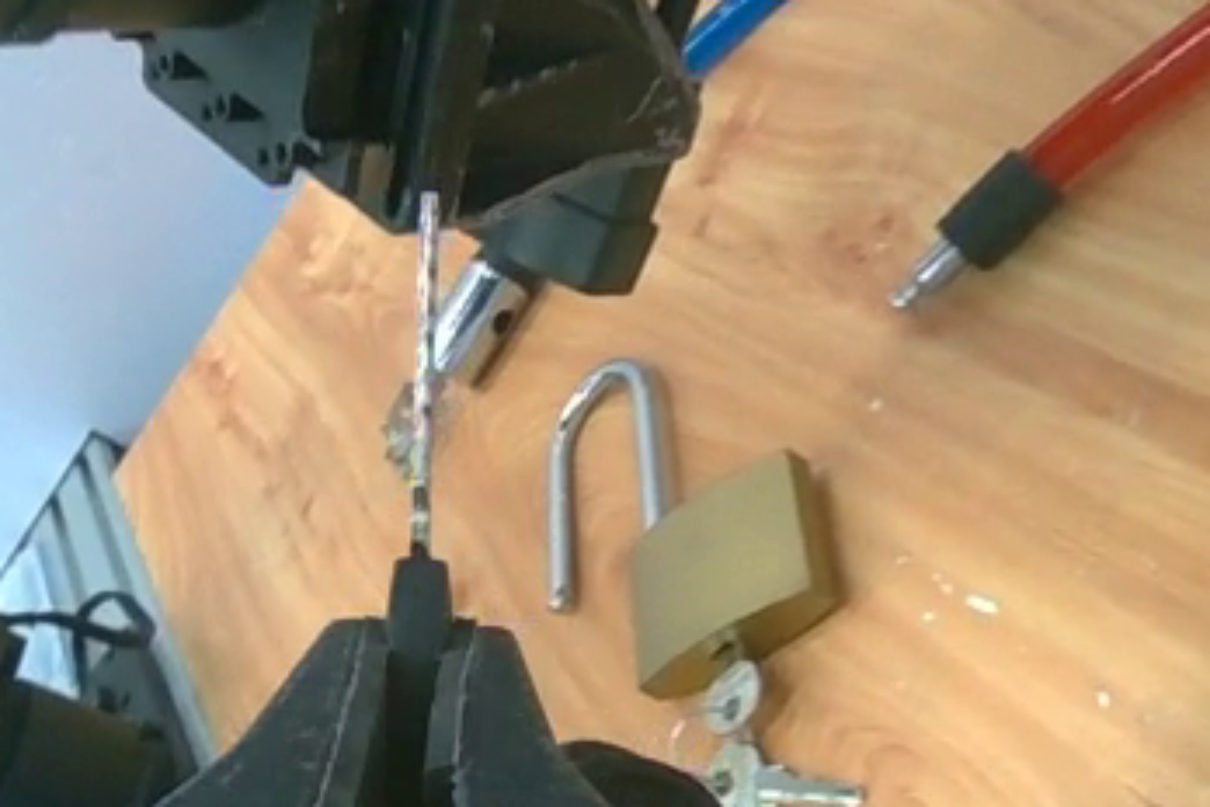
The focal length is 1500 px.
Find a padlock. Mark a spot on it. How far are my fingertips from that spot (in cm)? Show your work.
Where the fingertips would meet: pixel (398, 659), depth: about 14.9 cm
Padlock: pixel (735, 558), depth: about 36.7 cm
Forward = object depth - fingertip depth = 36.7 - 14.9 = 21.8 cm
Right of the fingertips: about 7.4 cm
Down from the fingertips: about 0.2 cm
Distance = sqrt(forward^2 + right^2 + down^2) = sqrt(21.8^2 + 7.4^2 + 0.2^2) = 23.0 cm
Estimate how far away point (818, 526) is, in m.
0.364
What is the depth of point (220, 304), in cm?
83.6
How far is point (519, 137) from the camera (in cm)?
26.7
